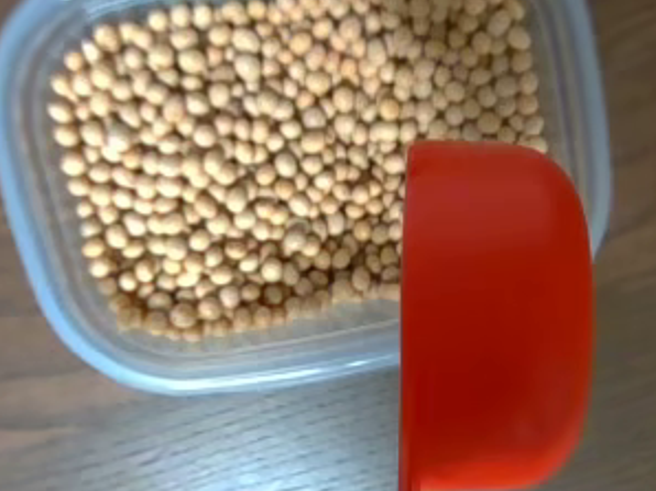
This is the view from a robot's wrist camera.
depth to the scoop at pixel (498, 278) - 10.4 centimeters
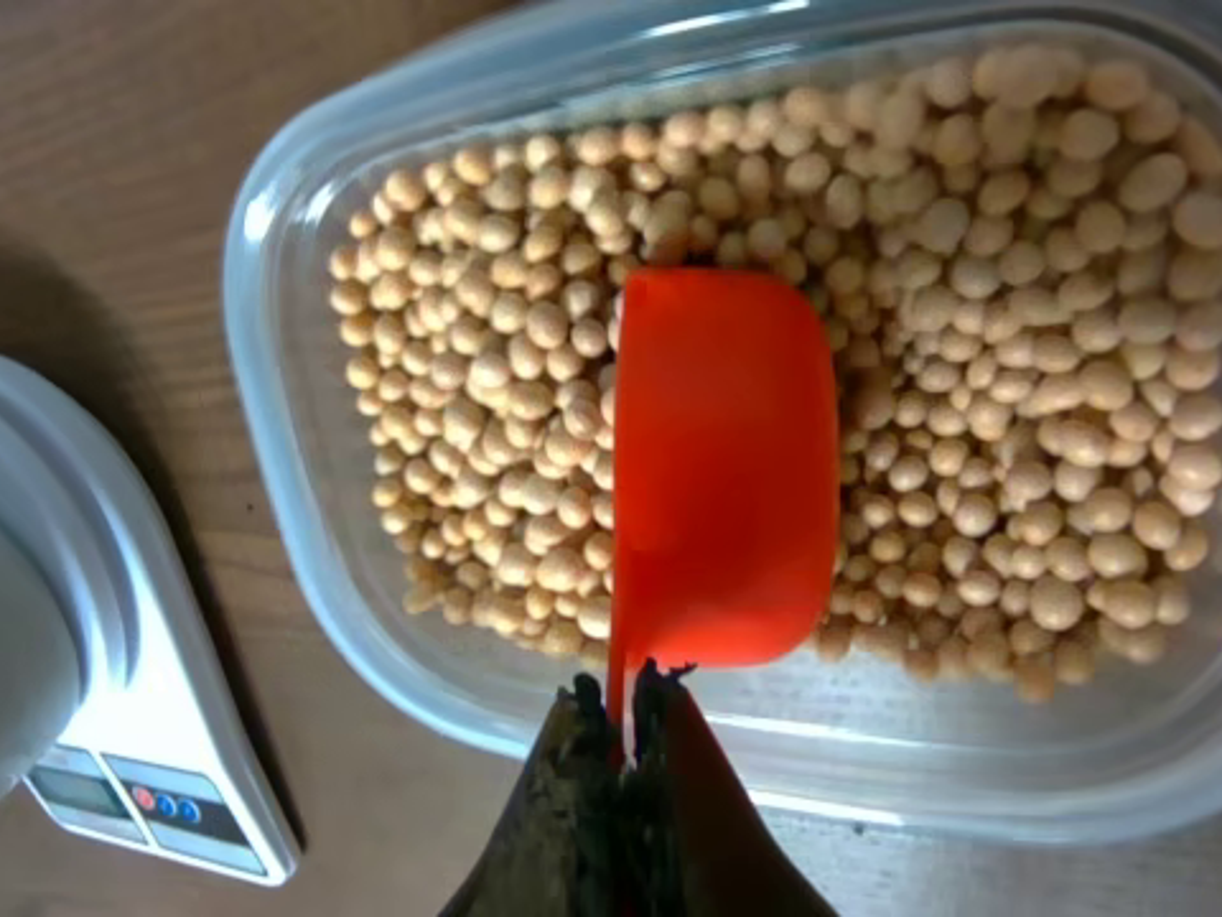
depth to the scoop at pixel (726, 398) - 10.6 centimeters
